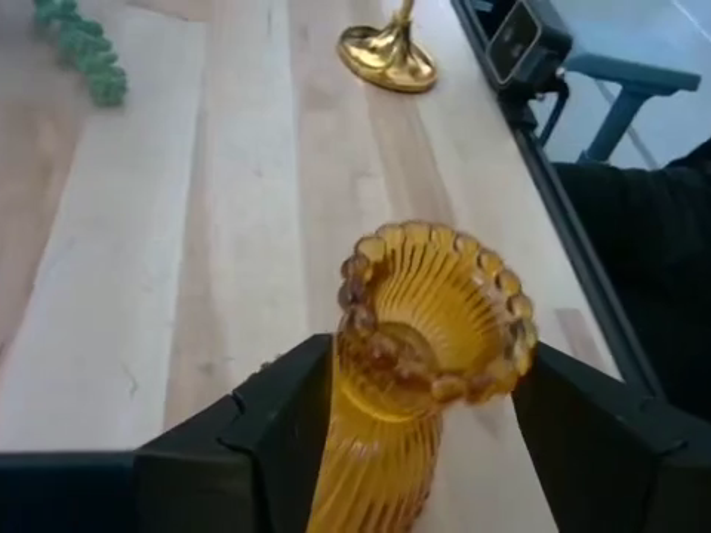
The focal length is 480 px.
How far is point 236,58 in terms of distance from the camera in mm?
304

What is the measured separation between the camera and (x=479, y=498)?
0.18 meters

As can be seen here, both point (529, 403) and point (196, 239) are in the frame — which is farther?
point (196, 239)

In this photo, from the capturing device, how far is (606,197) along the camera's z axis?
538mm

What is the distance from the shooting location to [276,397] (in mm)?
74

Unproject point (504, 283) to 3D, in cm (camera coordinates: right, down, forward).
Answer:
(3.2, 0.4, 10.0)

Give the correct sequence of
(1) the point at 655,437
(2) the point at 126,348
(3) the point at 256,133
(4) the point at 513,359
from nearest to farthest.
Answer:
(1) the point at 655,437 → (4) the point at 513,359 → (2) the point at 126,348 → (3) the point at 256,133

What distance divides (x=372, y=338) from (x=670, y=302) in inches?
19.31

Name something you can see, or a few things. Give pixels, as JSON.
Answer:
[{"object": "upright amber ribbed glass holder", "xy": [412, 370]}]

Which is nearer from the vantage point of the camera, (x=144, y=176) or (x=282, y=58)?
(x=144, y=176)

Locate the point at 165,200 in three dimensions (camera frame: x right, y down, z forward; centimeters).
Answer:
(-8.5, -2.9, 21.8)

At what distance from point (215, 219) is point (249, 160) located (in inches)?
1.84

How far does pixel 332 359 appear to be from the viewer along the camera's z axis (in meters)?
0.11

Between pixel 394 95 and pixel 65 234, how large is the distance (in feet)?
0.75

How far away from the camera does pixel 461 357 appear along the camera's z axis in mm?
102

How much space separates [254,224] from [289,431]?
0.17 m

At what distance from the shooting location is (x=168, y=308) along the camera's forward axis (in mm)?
186

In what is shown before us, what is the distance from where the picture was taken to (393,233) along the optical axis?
0.354 ft
